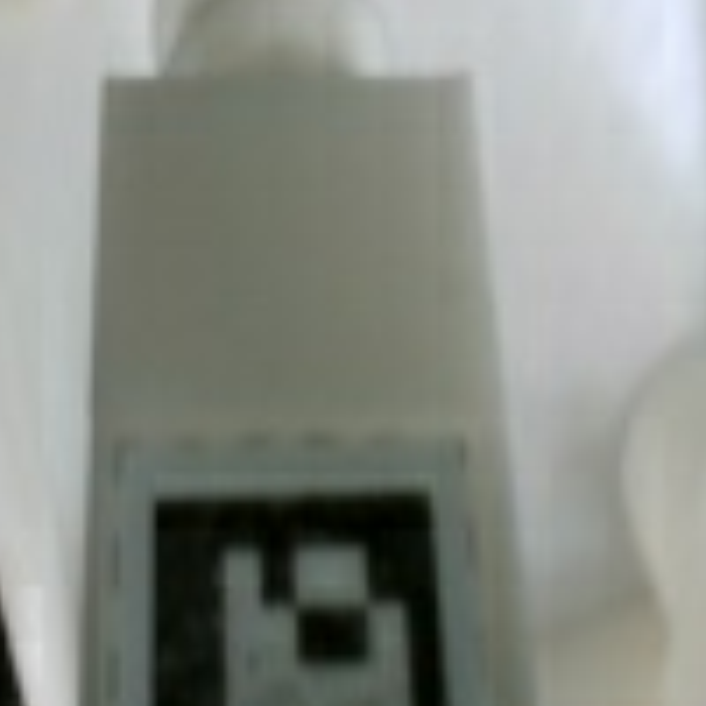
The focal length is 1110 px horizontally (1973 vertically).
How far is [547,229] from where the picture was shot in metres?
0.231

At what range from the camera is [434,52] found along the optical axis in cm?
21.6

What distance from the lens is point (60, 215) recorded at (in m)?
0.210

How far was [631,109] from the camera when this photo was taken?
227mm

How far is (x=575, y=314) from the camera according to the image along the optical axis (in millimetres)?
237

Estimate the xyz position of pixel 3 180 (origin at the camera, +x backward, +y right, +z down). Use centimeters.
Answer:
(-20.6, -6.6, -1.9)

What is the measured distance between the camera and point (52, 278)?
214 mm

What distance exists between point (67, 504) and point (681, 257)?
130 millimetres

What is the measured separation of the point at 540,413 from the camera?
0.794 feet

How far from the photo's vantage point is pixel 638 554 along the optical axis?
0.256 metres

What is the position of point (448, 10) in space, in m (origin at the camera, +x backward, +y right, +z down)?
(-0.214, 0.018, -0.036)

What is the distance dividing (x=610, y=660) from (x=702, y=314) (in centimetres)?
4.6

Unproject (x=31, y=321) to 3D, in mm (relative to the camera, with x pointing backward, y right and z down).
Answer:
(-215, -63, -4)

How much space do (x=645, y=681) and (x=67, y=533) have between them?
0.407ft

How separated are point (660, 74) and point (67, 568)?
0.434 feet

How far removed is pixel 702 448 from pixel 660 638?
3.2 centimetres

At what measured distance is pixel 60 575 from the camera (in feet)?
0.735
